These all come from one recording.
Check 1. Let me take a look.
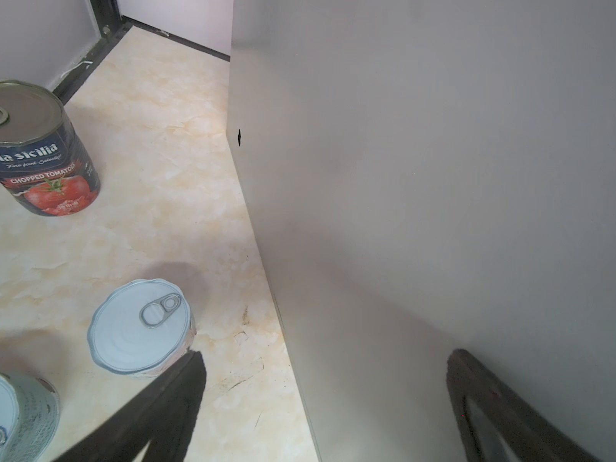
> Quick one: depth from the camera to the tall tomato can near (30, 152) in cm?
Around 24 cm.
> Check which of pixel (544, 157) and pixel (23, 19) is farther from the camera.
Pixel (23, 19) sits farther back.
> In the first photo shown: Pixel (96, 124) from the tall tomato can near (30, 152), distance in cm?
They're about 16 cm apart.
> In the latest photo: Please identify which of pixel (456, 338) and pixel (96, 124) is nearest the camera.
Pixel (456, 338), by the look of it.
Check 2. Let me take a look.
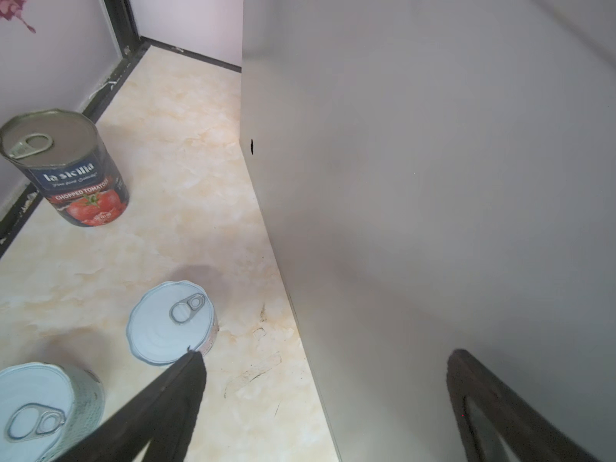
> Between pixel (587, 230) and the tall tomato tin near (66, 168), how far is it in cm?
It comes to 37 cm.
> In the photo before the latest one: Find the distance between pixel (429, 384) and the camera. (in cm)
Close to 11 cm.
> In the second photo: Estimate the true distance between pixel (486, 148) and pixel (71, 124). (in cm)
About 37 cm, straight-line.
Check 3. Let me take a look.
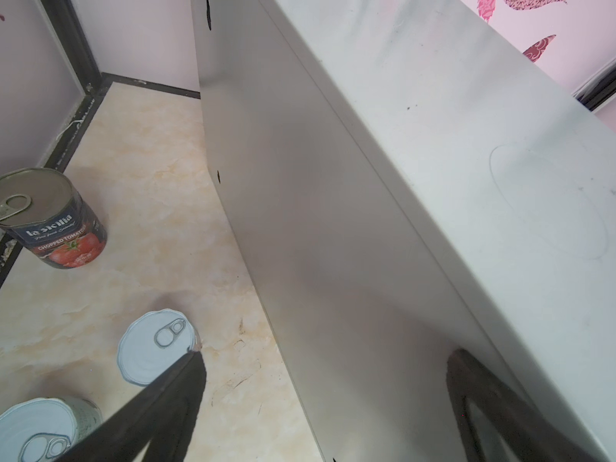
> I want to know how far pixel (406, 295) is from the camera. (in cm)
11 cm.
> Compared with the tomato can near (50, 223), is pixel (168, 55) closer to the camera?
No.
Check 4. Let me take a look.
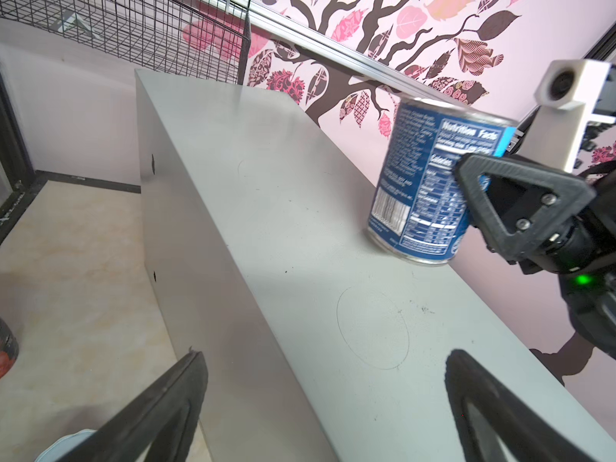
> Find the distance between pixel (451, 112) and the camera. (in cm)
Roughly 16 cm.
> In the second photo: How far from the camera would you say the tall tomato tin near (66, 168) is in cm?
Roughly 26 cm from the viewpoint.
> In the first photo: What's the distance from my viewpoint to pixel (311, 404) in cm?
Approximately 27 cm.
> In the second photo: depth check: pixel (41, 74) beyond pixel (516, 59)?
Yes.
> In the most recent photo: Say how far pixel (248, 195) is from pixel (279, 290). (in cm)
Looks like 9 cm.
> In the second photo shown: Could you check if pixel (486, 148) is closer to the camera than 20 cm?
Yes.
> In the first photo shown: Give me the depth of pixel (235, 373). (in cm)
Somewhere near 29 cm.
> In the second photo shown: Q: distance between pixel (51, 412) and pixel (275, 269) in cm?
The distance is about 23 cm.
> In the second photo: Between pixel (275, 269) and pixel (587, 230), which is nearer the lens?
Pixel (587, 230), it seems.
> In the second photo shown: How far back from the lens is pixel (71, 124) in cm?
28 cm, roughly.
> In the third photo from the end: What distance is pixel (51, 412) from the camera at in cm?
Somewhere near 22 cm.
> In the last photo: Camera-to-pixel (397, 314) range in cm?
Somewhere near 20 cm.
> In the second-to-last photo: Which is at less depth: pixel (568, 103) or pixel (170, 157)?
Closer: pixel (568, 103)
